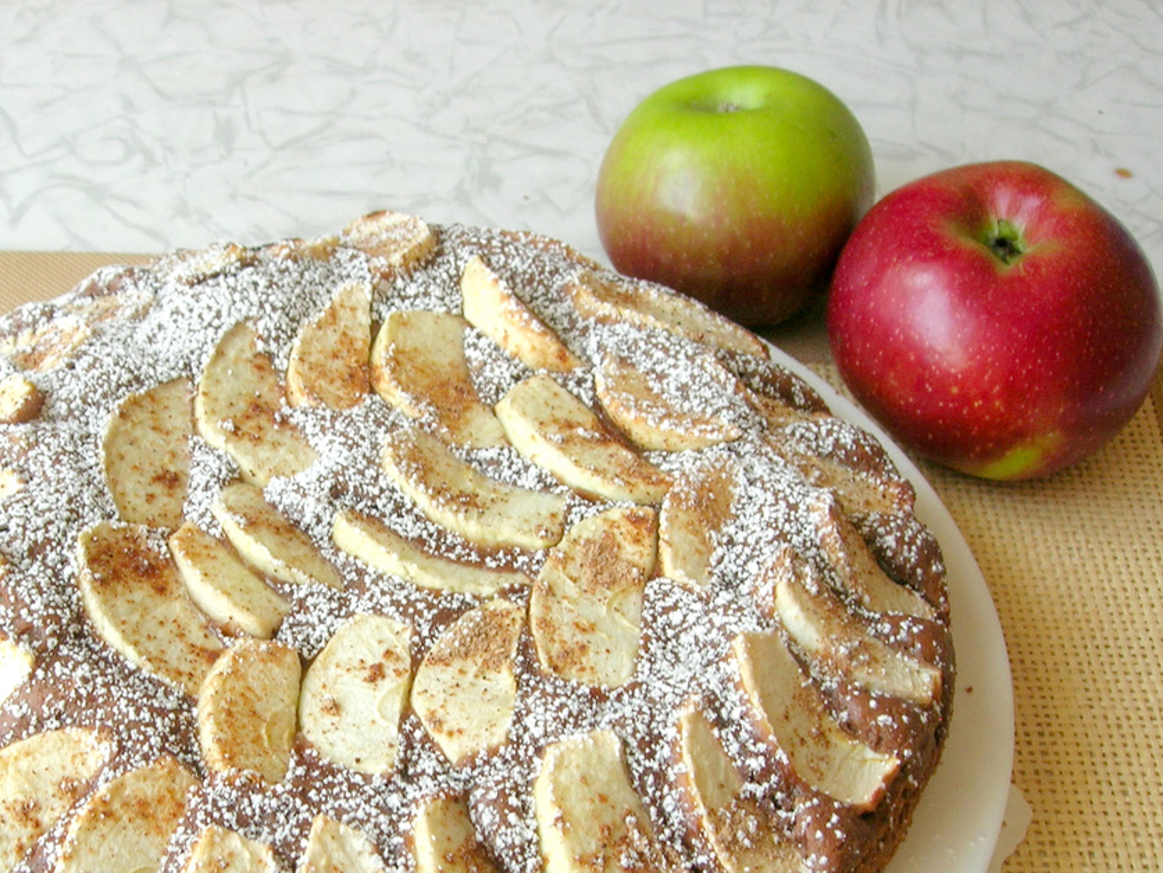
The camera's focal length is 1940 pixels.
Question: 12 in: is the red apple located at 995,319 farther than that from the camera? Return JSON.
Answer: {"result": true}

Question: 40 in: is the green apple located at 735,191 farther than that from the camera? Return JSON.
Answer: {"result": false}

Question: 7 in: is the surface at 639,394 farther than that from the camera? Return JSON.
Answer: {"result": true}

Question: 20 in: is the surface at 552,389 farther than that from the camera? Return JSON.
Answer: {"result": false}

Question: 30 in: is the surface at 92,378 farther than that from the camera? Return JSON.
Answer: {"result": false}

